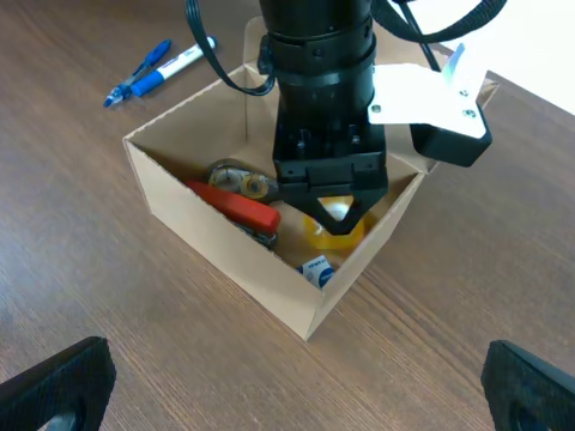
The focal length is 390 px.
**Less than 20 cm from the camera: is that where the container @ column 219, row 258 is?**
No.

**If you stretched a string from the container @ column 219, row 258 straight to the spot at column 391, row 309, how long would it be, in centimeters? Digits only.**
15.6

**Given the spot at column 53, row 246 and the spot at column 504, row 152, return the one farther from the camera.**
spot at column 504, row 152

